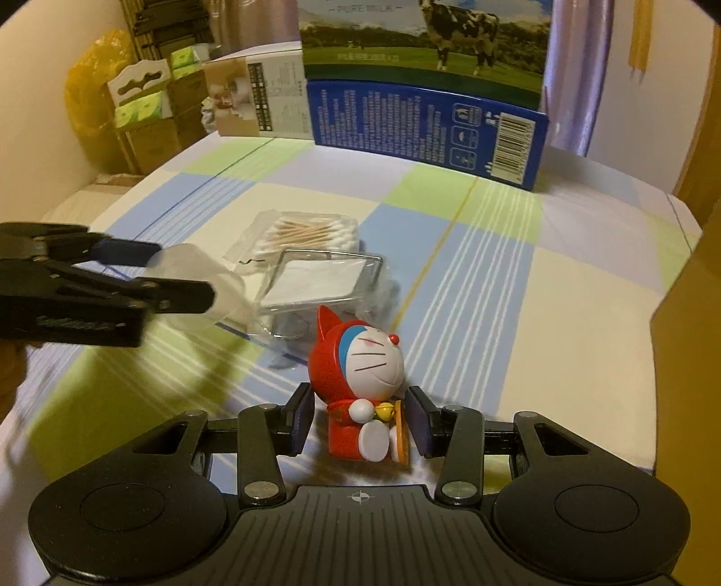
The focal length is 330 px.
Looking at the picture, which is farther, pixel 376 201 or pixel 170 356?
pixel 376 201

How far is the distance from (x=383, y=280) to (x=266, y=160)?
262 millimetres

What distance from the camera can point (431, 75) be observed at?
0.280 metres

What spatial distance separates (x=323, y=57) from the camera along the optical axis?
30.7 cm

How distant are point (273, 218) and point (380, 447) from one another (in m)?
0.219

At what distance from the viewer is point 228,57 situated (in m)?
0.364

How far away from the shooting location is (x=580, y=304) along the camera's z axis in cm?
21.6

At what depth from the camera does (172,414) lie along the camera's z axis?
0.178 metres

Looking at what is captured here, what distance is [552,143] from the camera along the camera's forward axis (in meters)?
1.015

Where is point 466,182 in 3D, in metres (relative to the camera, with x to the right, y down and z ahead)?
(0.114, -0.137, 0.328)

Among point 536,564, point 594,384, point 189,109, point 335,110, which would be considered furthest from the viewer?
point 189,109

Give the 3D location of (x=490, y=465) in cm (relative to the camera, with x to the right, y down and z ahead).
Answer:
(6.7, 7.8, 15.0)

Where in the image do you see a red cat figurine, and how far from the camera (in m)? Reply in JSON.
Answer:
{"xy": [361, 388], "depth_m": 0.125}

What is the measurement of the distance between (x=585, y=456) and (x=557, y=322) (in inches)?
6.79

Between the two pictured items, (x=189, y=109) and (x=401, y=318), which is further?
(x=189, y=109)

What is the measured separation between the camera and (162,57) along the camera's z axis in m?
1.074

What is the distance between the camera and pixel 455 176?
33.6 centimetres

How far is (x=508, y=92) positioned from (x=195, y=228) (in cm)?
33.7
